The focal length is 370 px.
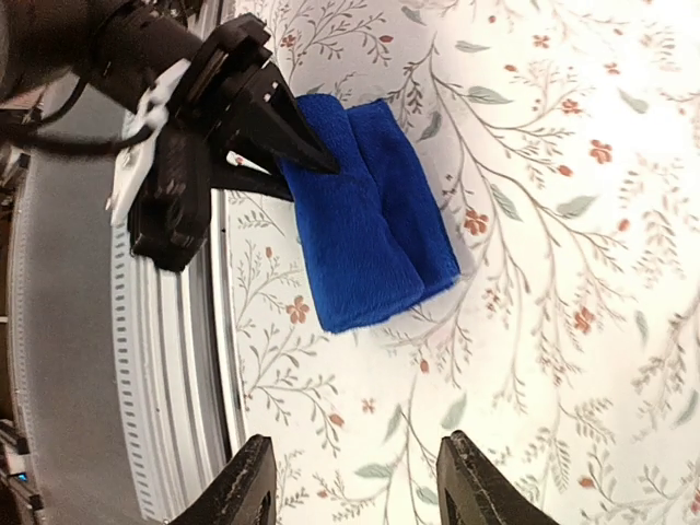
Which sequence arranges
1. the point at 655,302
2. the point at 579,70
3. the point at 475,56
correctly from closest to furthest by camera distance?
1. the point at 655,302
2. the point at 579,70
3. the point at 475,56

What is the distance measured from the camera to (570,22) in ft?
0.667

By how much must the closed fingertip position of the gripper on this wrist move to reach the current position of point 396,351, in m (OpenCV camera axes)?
(0.026, 0.004, 0.132)

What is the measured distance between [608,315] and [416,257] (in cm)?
12.1

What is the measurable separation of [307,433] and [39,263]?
510 millimetres

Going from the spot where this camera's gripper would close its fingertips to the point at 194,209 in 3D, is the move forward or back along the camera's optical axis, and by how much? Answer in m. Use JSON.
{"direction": "forward", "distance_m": 0.018}

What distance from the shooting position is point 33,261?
0.454m

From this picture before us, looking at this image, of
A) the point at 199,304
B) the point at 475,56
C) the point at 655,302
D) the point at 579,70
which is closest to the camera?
the point at 655,302

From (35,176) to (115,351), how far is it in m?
0.450

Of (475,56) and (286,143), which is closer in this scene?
(286,143)

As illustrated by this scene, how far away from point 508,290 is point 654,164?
0.424ft

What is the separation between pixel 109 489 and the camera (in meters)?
0.320

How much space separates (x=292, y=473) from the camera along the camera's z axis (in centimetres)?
24.0

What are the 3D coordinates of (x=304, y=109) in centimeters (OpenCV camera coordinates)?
(-3.0, -9.6, 22.4)

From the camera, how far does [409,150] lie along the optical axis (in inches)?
8.99

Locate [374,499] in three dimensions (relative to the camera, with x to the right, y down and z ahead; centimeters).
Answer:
(1.5, 16.1, 21.5)

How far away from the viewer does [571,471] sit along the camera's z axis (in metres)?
0.173

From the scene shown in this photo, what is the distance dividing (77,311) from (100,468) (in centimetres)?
19.6

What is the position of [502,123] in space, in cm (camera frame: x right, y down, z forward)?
(9.7, -8.8, 21.7)

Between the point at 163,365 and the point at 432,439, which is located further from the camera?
the point at 163,365

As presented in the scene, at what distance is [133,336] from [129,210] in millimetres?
260

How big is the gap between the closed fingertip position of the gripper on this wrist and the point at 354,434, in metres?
0.148

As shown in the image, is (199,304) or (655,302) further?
(199,304)

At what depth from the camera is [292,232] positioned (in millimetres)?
264

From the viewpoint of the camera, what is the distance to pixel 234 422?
26.5cm

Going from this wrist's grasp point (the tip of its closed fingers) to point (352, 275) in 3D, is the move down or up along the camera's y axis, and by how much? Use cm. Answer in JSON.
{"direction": "up", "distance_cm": 4.5}

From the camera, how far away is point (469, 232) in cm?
21.8
